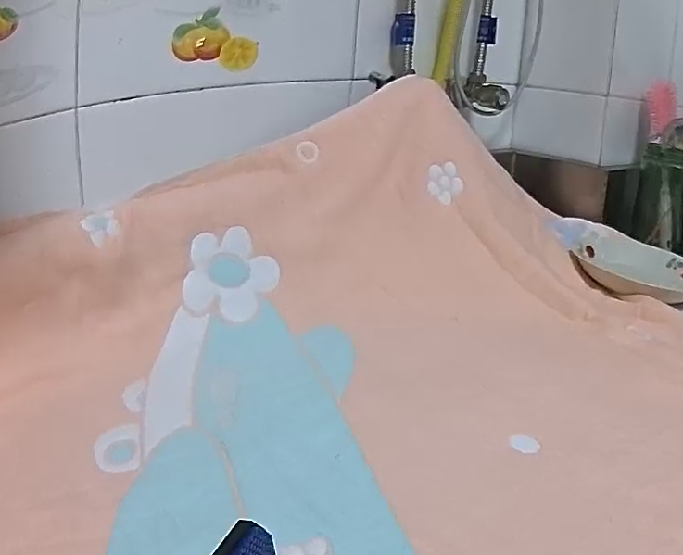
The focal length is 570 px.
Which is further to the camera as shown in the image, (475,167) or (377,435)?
(475,167)

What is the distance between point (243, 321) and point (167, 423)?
159 mm

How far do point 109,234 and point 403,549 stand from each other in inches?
14.97

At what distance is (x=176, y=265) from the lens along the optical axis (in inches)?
21.28

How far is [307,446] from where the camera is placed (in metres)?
0.370

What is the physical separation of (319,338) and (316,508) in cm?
21.6

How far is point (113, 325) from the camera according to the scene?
0.505 meters

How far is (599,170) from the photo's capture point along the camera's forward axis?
75.9cm

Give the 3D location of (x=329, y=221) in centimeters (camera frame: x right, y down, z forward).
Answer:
(-1.4, -5.9, 60.6)

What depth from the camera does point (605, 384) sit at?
41.5 cm

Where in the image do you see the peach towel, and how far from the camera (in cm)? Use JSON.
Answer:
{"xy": [408, 398], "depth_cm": 41.8}

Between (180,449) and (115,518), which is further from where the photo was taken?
(180,449)

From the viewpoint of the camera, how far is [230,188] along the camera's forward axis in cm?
57.9

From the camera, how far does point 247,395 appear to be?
432 mm

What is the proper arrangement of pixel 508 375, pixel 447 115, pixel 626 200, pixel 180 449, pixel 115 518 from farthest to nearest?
pixel 626 200, pixel 447 115, pixel 508 375, pixel 180 449, pixel 115 518

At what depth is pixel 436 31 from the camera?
2.317 ft

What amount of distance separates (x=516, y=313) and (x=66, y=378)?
425 mm

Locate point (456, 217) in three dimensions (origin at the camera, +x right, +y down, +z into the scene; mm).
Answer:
(121, -65, 604)
